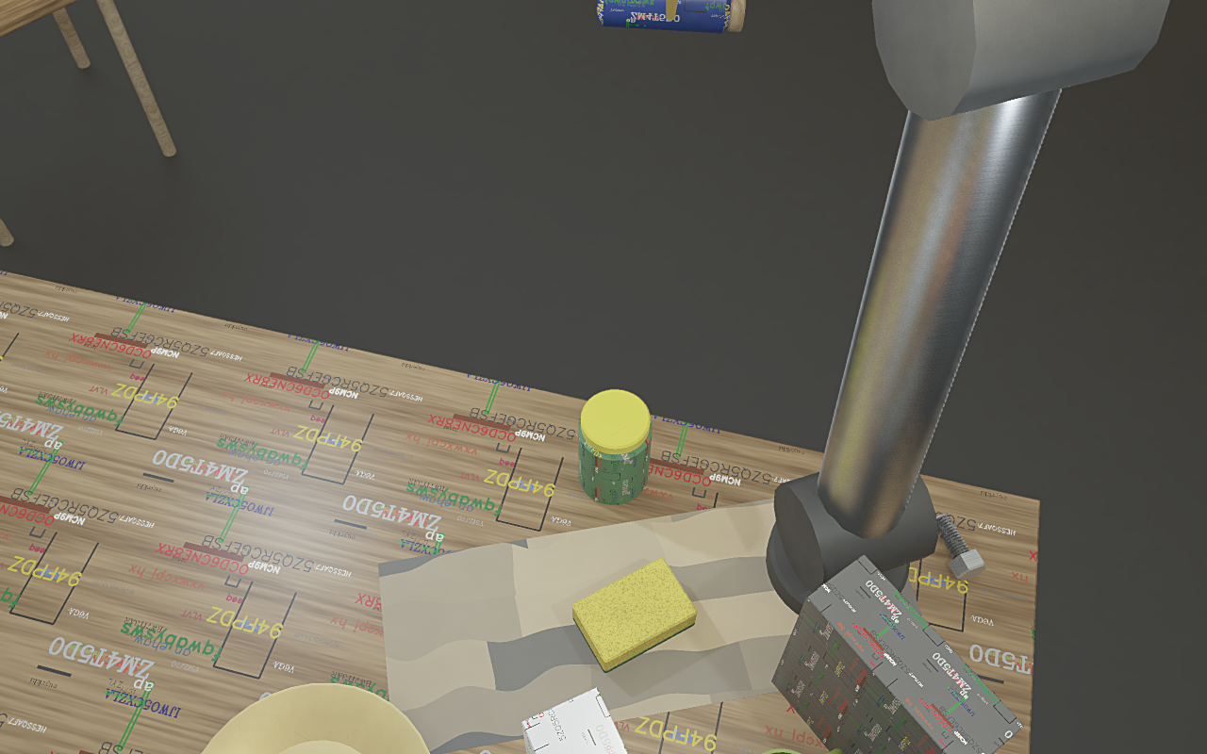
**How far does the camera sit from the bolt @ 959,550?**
Its depth is about 45 inches.

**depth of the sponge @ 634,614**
The camera is 43 inches from the sponge @ 634,614.

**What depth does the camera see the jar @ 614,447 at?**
Looks like 43 inches.

